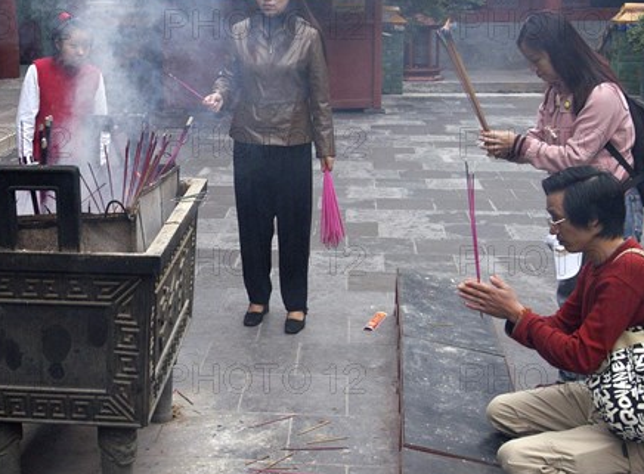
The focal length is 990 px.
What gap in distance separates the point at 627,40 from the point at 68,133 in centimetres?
1187

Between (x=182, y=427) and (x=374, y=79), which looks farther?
(x=374, y=79)

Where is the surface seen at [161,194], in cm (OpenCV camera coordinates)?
(-68, -18, 420)

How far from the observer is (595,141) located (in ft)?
13.1

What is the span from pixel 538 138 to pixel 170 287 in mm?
1756

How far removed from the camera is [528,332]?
3385 mm

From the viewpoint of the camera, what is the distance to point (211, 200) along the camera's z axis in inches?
333

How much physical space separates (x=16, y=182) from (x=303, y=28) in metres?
2.11

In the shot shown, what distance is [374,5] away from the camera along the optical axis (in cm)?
1279

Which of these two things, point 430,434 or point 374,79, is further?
point 374,79

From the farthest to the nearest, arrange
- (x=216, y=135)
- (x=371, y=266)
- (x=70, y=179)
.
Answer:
(x=216, y=135) > (x=371, y=266) > (x=70, y=179)

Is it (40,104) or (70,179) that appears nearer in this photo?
(70,179)

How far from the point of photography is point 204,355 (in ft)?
16.3

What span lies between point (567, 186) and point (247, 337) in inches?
92.8

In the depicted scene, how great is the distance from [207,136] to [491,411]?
27.7ft

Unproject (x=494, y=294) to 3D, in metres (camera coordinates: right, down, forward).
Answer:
(0.59, 0.20, 3.40)

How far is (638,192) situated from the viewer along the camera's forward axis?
4171 mm

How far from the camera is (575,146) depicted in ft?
13.2

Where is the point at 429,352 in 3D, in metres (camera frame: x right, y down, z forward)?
(0.48, 0.52, 4.51)

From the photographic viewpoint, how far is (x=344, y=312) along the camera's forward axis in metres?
5.64

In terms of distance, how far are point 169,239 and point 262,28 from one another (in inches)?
75.1

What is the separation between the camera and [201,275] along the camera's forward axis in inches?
249

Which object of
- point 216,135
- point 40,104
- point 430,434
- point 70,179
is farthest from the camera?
point 216,135
